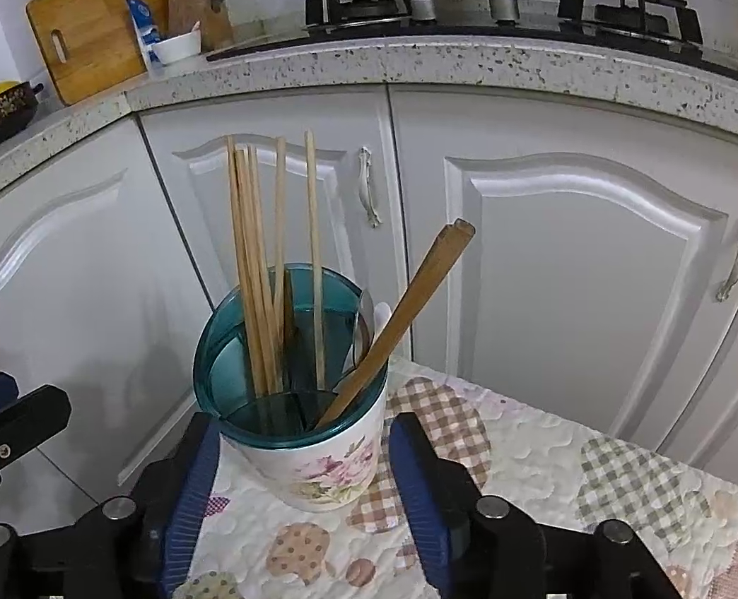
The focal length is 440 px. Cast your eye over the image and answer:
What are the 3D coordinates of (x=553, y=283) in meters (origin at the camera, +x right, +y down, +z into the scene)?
(0.222, -0.020, 0.490)

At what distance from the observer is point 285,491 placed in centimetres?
27.1

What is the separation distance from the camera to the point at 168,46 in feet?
2.429

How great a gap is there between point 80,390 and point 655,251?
86.3cm

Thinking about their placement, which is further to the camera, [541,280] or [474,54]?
[541,280]

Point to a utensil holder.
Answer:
[305, 426]

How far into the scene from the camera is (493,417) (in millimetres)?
343

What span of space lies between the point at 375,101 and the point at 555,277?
28.4cm

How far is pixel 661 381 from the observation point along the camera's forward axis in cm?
48.7

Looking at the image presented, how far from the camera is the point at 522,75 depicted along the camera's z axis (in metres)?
0.339

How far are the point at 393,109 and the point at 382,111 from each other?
0.012 metres

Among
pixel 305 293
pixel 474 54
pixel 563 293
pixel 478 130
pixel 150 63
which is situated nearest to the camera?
pixel 305 293

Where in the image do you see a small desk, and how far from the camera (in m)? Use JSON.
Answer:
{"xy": [535, 460], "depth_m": 0.306}

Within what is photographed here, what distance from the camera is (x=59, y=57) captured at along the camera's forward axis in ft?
2.104

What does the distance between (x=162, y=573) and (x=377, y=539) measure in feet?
0.827

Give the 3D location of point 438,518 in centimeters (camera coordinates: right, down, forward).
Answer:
(1.5, 4.2, 7.7)

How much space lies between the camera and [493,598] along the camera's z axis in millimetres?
56

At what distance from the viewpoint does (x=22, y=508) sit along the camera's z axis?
1.692ft

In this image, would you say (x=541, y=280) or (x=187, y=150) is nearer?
(x=541, y=280)
